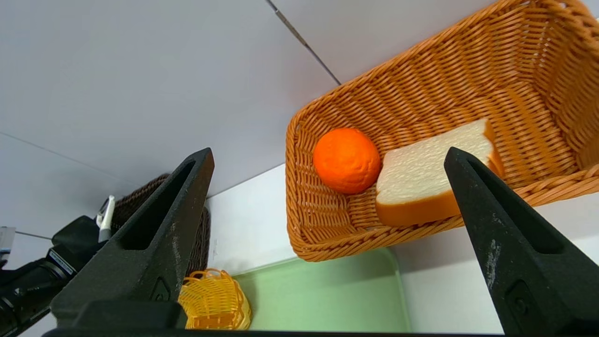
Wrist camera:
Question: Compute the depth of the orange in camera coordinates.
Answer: Its depth is about 32.8 cm.

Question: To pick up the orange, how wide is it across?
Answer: 7.0 cm

